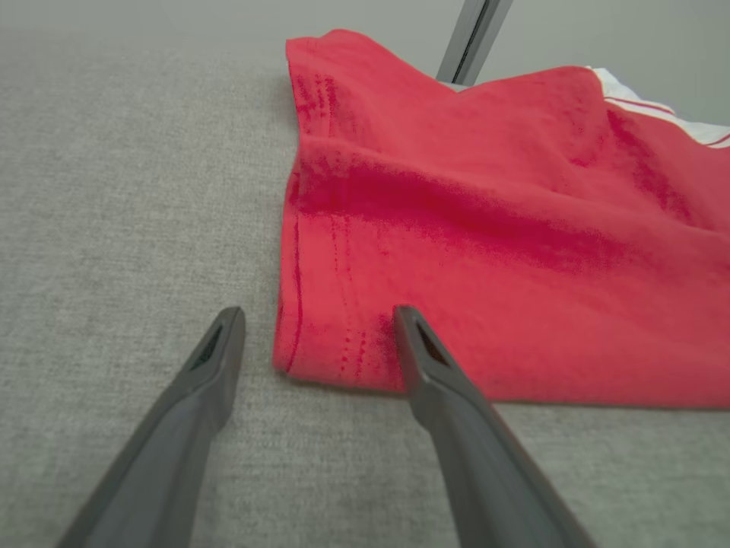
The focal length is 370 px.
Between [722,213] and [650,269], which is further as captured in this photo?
[722,213]

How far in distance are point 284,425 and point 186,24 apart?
63.3 cm

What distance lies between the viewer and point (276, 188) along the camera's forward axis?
0.502 feet

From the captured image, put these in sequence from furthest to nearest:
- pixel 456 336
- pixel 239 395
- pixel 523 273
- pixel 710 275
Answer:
pixel 710 275
pixel 523 273
pixel 456 336
pixel 239 395

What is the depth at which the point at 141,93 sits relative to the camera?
188mm

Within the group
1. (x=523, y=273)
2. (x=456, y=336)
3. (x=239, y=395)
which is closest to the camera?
(x=239, y=395)

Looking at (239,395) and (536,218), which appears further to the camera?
(536,218)

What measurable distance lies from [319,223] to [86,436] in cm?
9.4

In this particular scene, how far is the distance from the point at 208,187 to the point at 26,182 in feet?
0.220

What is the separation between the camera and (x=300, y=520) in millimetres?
80

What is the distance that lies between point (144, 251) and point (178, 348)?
0.040 m

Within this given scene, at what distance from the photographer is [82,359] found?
90 millimetres

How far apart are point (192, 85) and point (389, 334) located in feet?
0.619

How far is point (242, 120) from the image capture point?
186 millimetres

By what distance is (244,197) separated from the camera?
14.5 centimetres

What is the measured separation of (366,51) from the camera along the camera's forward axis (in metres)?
0.234

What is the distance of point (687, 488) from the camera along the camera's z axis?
0.362ft

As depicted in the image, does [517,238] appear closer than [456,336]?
No

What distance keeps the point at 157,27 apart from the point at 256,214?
56.5 centimetres

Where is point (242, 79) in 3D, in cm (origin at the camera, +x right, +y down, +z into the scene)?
(-7.5, -11.9, 22.4)

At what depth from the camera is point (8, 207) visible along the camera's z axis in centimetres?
11.6

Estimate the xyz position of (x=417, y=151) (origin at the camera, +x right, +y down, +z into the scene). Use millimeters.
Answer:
(27, -62, 195)

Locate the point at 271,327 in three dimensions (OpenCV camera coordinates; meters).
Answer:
(-0.028, 0.016, 0.110)
